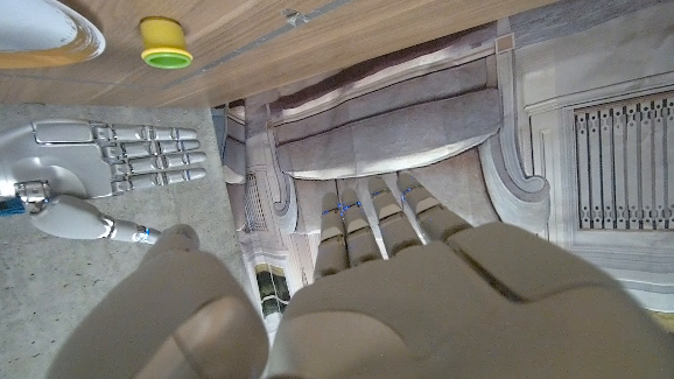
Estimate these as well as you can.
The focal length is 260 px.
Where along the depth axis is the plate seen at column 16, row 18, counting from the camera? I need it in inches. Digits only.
9.4
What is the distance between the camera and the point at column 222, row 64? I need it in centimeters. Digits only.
45.7
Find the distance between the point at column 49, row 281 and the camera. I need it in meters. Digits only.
0.563
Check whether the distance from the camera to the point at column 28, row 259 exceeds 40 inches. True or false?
False
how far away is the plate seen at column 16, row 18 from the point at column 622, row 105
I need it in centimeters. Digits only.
76.5
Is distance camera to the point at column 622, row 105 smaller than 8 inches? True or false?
False
